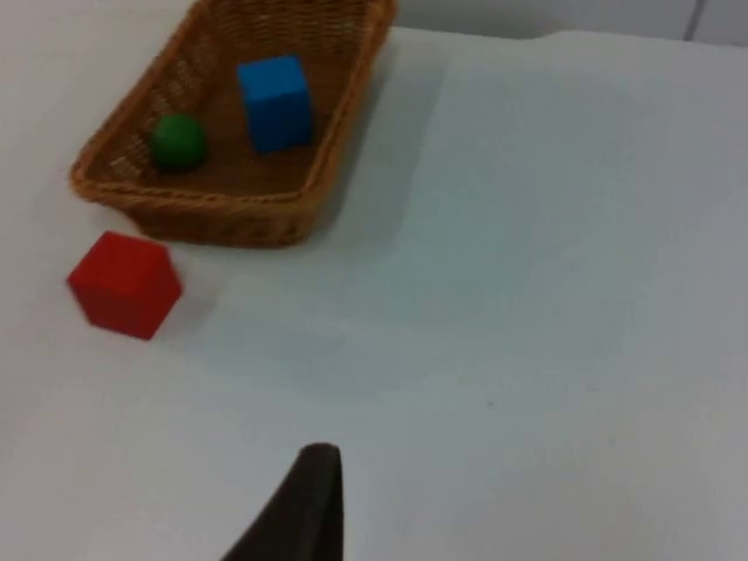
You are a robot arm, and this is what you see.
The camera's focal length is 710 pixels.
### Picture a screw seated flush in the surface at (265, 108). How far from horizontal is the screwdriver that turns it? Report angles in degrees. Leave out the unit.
3

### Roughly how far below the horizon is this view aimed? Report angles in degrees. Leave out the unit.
49

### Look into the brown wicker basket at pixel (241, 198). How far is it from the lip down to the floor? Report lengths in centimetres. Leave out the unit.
5.2

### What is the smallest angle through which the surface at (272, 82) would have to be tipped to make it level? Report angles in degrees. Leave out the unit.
1

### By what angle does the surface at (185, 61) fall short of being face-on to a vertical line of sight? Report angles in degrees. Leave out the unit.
75

